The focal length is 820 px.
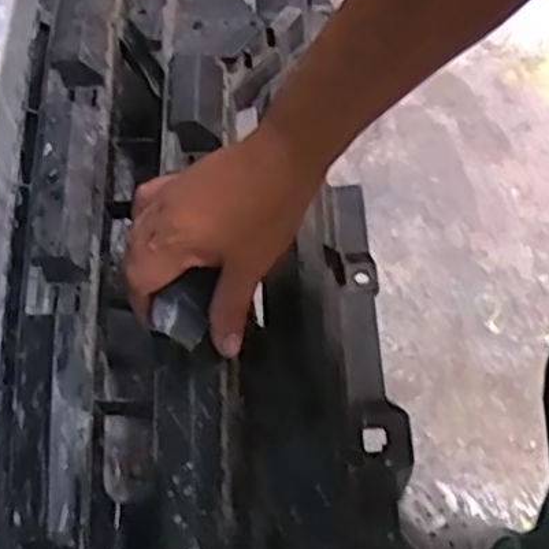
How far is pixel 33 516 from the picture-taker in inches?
17.81

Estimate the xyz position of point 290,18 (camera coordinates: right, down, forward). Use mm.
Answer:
(14, -226, 716)

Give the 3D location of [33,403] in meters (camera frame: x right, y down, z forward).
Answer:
(-0.145, 0.077, 0.484)

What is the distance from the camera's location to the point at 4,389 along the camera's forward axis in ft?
1.618

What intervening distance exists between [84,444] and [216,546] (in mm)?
98

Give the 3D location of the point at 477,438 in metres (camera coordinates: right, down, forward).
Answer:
(0.316, 0.257, 1.333)

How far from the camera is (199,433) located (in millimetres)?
475

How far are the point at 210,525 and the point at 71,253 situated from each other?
0.193 m

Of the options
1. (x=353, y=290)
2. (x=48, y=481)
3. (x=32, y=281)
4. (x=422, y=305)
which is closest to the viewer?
(x=48, y=481)

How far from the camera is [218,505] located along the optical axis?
1.541 feet

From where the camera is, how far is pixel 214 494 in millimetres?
471

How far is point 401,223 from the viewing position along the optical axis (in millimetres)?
1559

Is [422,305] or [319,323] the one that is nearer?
[319,323]

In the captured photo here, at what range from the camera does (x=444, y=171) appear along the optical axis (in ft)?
5.365

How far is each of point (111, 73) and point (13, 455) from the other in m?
0.293

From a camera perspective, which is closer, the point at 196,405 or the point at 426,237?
the point at 196,405

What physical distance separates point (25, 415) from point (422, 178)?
124.4 centimetres

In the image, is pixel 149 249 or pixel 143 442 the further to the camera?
pixel 143 442

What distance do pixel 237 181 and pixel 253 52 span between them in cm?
20.7

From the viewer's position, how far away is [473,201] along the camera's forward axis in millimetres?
1603

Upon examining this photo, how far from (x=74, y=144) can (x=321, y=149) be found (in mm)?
195

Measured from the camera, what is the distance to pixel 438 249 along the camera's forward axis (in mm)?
1539

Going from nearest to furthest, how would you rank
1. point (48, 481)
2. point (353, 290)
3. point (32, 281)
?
1. point (48, 481)
2. point (32, 281)
3. point (353, 290)
